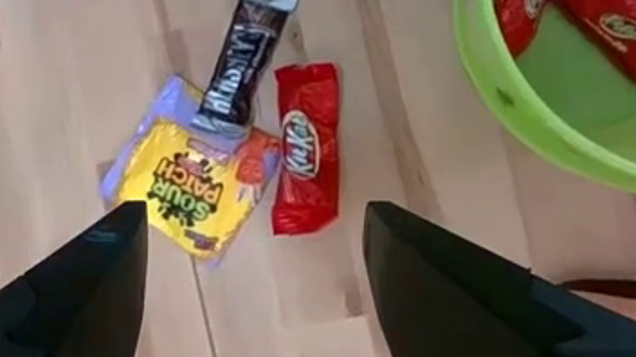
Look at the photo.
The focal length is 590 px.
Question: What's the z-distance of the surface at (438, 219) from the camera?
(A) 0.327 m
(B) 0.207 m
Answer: A

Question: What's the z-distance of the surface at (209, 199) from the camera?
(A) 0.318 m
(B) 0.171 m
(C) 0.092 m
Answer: A

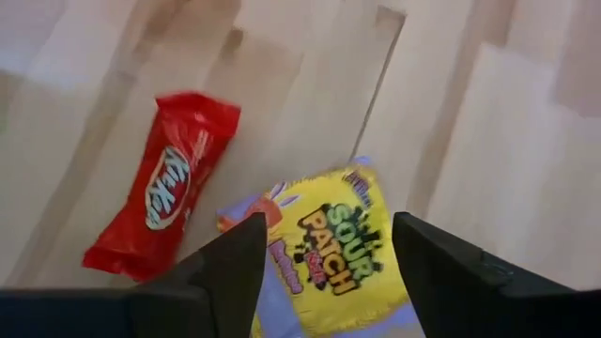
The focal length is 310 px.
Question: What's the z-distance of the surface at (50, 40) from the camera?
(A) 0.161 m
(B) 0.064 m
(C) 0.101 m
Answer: A

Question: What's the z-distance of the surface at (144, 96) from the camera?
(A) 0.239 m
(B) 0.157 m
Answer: B

